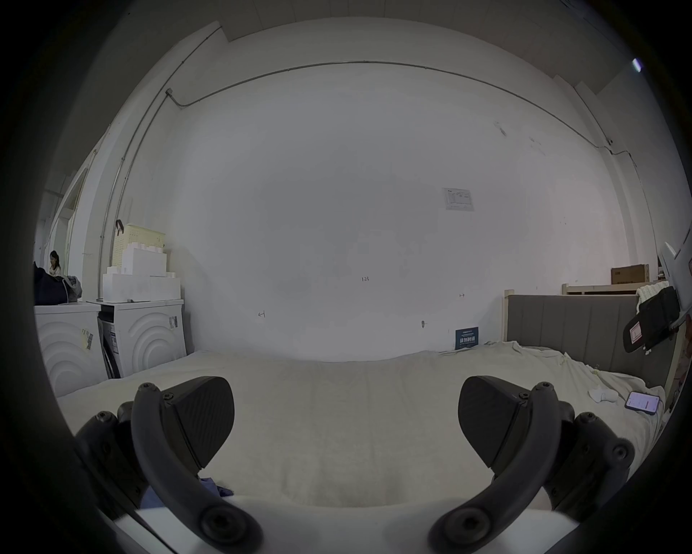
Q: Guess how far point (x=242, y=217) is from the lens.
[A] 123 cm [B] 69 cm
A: A
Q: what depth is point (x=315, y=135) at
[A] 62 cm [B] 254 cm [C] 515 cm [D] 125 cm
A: D
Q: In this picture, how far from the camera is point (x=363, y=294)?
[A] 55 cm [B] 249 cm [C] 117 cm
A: C
